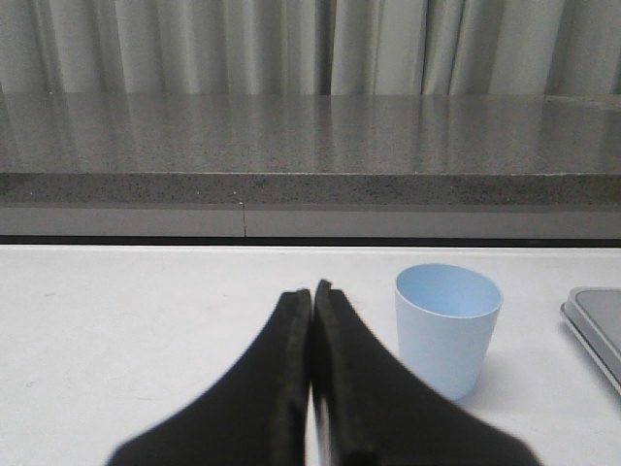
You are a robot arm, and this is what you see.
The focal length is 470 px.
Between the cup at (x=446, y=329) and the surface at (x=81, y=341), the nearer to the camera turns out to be the cup at (x=446, y=329).
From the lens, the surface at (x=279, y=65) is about 114cm away.
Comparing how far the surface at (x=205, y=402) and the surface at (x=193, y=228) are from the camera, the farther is the surface at (x=193, y=228).
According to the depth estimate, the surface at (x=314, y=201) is 56cm from the camera.
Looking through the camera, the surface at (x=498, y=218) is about 58cm away.
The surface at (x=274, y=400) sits 7cm from the camera.
